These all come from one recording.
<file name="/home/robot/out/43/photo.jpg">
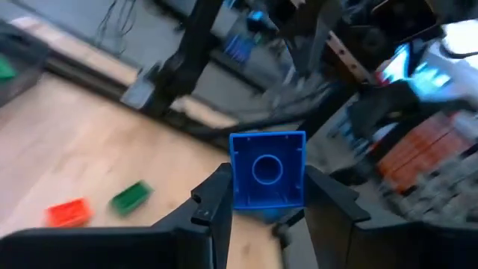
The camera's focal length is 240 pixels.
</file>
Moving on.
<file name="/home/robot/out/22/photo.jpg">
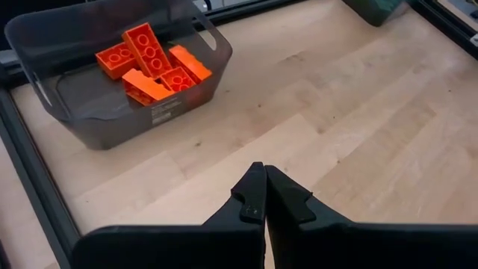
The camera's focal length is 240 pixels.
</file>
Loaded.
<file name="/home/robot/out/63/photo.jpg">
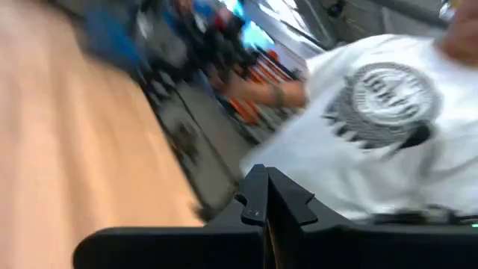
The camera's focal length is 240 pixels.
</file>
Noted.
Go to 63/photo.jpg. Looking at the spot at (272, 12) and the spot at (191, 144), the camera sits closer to the spot at (191, 144).
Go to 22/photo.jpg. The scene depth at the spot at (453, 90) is 0.499 metres.
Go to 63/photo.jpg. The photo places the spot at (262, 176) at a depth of 0.090 metres.
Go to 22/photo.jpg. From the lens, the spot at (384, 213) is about 0.325 metres away.
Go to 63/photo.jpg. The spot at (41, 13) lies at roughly 0.507 metres from the camera.
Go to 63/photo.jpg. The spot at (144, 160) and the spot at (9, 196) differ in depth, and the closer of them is the spot at (9, 196).
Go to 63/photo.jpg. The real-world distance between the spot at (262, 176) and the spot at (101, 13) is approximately 0.640 metres.
